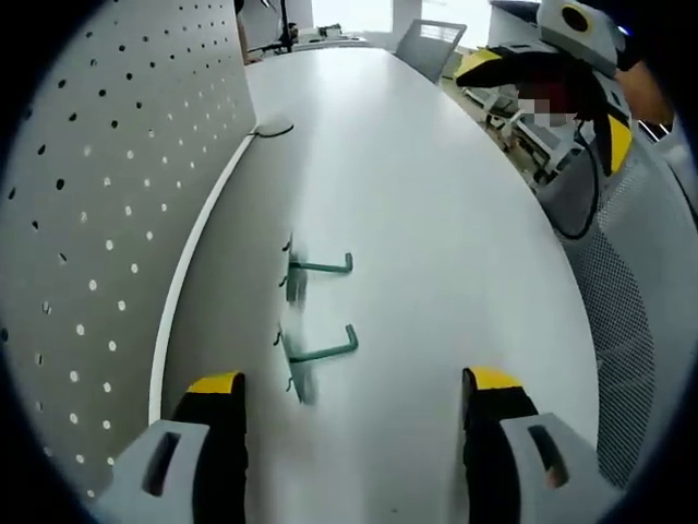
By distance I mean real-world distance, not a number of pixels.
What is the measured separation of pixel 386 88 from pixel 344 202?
37.7 centimetres

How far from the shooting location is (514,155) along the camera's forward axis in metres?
1.509

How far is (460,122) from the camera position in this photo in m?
0.291

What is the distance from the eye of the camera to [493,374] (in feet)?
0.269

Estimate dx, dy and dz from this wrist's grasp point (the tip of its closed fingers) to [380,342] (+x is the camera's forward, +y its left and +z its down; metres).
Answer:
(0.004, -0.019, -0.007)

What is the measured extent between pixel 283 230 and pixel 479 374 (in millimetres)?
160

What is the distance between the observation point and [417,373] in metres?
0.118

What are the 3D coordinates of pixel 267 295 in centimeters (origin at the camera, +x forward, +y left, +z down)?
(14.4, 5.5, 1.9)

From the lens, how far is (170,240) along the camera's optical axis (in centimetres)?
13.5

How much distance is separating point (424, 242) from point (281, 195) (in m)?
0.128

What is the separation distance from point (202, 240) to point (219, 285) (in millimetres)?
54

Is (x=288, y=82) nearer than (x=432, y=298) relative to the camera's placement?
No

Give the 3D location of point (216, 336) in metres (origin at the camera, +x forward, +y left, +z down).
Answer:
(0.128, 0.089, 0.046)

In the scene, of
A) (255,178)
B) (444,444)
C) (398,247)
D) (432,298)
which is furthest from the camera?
(255,178)

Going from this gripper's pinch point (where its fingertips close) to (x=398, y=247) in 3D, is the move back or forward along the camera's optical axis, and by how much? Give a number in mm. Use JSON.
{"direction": "forward", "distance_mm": 38}

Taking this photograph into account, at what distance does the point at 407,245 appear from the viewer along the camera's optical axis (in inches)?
6.43

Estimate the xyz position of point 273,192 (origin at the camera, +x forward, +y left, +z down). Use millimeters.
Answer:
(196, 72, -68)

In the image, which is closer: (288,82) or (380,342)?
(380,342)

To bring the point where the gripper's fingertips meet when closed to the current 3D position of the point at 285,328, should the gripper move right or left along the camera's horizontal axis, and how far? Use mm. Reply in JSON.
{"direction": "left", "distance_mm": 38}

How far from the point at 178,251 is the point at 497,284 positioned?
24.6cm

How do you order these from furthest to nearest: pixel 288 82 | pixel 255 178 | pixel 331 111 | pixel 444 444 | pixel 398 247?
pixel 288 82 > pixel 331 111 > pixel 255 178 > pixel 398 247 > pixel 444 444

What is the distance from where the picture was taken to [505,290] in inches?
5.61

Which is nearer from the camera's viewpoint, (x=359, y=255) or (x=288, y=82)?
(x=359, y=255)

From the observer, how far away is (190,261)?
158 mm

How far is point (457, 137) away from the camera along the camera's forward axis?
259 mm

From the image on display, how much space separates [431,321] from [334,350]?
6.1 cm

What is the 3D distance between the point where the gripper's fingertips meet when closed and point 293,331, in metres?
0.035
